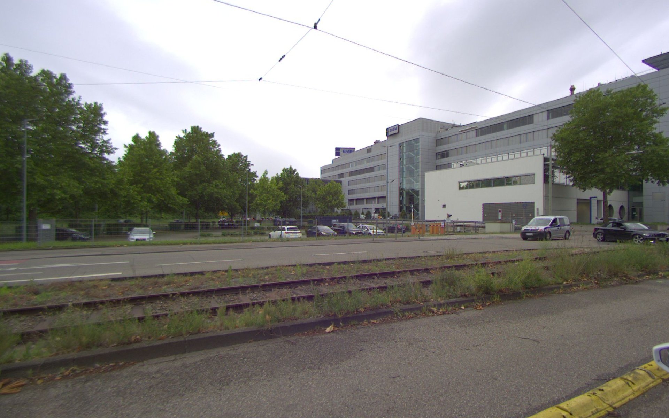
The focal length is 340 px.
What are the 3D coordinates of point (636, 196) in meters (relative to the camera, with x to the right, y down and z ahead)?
(53.50, -2.65, 61.42)

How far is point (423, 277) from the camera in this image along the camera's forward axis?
8335 millimetres

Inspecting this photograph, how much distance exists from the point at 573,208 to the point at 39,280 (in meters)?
71.4

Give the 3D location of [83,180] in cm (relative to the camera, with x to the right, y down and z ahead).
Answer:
(-2504, -297, 3382)

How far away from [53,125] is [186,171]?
24.6 meters

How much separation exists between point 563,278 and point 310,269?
6414 mm

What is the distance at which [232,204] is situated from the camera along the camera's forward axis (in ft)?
208

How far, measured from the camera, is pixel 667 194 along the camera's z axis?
55.6 m

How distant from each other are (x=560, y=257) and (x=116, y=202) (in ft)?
145

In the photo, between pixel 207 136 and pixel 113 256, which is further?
pixel 207 136

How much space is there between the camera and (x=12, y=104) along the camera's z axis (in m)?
27.9

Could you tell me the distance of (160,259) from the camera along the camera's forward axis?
1237cm

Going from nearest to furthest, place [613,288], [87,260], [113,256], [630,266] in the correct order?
[613,288] < [630,266] < [87,260] < [113,256]

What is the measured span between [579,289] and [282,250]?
35.8 feet

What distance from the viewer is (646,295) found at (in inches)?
269

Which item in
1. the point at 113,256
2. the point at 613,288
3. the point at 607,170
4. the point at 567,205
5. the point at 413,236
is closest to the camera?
the point at 613,288

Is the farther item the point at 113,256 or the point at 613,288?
the point at 113,256

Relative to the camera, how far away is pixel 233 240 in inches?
807

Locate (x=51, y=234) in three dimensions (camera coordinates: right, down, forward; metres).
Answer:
(-15.59, 1.20, 18.71)

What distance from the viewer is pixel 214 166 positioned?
60.0 metres

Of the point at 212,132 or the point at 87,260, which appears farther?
the point at 212,132

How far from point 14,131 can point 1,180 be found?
13.2 ft

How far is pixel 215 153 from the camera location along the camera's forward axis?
59253 millimetres
